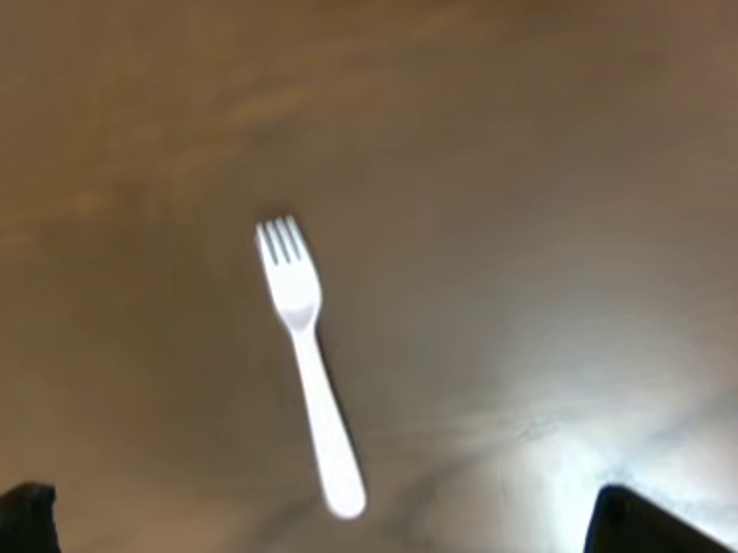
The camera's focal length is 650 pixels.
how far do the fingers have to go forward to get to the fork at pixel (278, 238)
Roughly 22.8 cm ahead of the tips.
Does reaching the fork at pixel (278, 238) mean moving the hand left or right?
Hmm, left.
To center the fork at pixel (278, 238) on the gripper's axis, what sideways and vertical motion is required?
It's 1.6 cm left and 4.5 cm down.
